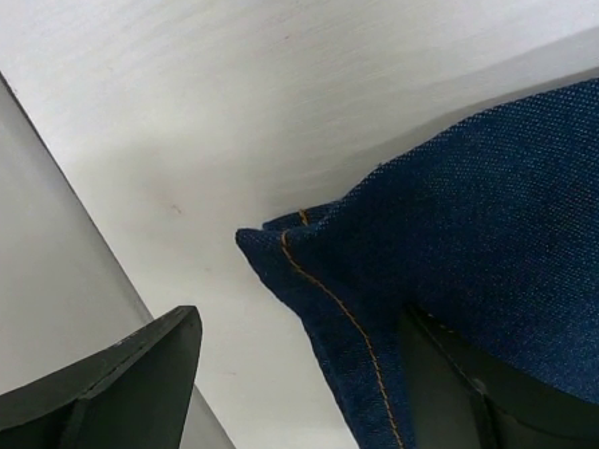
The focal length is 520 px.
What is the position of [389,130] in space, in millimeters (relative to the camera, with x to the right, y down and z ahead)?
(22, -22, 127)

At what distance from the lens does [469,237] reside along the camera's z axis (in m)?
0.129

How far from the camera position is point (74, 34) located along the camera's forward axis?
146 mm

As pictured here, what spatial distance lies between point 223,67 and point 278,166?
0.029 meters

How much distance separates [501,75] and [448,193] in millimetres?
29

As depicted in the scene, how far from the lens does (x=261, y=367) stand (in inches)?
7.49

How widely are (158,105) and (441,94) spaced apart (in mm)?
77

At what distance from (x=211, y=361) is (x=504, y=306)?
0.114 metres

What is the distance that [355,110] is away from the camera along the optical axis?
12.8 cm

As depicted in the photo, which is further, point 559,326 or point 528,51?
point 559,326

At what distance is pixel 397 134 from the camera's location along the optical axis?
0.415 ft

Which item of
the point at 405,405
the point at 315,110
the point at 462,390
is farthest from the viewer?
the point at 405,405

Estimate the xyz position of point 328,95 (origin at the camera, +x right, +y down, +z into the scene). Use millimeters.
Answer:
(7, -31, 128)

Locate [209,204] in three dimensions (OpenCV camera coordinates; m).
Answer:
(-0.027, -0.006, 0.159)

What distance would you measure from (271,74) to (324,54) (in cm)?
1.5

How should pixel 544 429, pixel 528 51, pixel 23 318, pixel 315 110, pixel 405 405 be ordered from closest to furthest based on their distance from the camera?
pixel 544 429, pixel 528 51, pixel 315 110, pixel 405 405, pixel 23 318

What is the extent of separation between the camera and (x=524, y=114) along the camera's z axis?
0.113 meters

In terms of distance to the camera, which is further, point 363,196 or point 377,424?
point 377,424

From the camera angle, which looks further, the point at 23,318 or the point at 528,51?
the point at 23,318

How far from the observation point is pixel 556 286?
5.01 inches

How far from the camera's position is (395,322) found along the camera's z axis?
15.1 cm

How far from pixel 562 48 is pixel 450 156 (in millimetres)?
31

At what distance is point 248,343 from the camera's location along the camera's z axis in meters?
0.186
